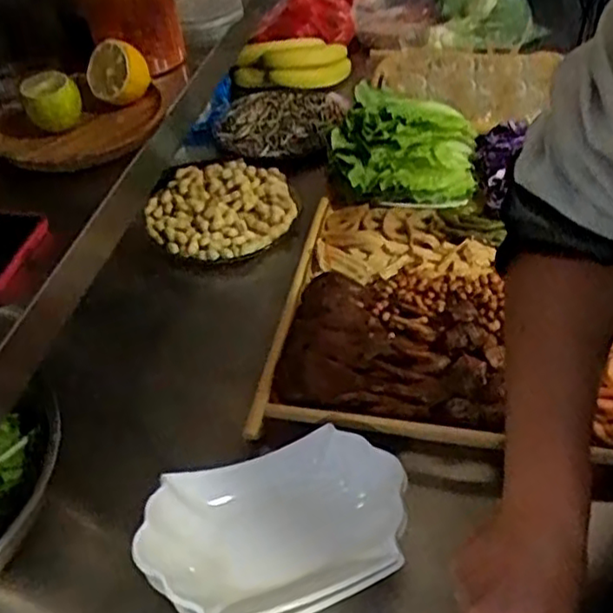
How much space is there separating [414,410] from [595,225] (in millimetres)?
240

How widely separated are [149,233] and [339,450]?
370 mm

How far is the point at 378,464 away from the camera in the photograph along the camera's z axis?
50.4cm

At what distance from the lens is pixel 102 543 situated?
633 mm

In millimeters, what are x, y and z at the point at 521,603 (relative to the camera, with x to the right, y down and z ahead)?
(122, 169, 388)

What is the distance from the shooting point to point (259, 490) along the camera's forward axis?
51.2cm

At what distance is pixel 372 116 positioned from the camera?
2.546ft

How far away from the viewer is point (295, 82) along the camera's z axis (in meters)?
1.01

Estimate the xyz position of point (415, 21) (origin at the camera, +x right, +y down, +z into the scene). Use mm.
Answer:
(168, -439, 1057)

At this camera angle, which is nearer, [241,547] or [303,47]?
[241,547]

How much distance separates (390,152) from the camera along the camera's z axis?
2.509ft

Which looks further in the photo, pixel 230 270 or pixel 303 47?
pixel 303 47

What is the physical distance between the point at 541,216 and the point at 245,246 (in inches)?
15.75

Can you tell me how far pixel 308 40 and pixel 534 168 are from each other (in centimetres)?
73.9

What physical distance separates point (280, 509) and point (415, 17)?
83.8cm

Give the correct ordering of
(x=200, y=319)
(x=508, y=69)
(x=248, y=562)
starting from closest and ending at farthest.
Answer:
(x=248, y=562), (x=200, y=319), (x=508, y=69)

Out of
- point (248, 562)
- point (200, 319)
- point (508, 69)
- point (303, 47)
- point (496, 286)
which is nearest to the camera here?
point (248, 562)

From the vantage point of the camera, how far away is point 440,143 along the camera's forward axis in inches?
30.65

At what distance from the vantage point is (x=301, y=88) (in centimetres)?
100.9

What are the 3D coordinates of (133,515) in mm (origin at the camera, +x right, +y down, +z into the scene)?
(-169, 204, 668)

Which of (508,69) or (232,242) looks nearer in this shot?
(232,242)

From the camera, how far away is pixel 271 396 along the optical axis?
590 millimetres

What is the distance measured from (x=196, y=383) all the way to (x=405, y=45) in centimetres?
57.3
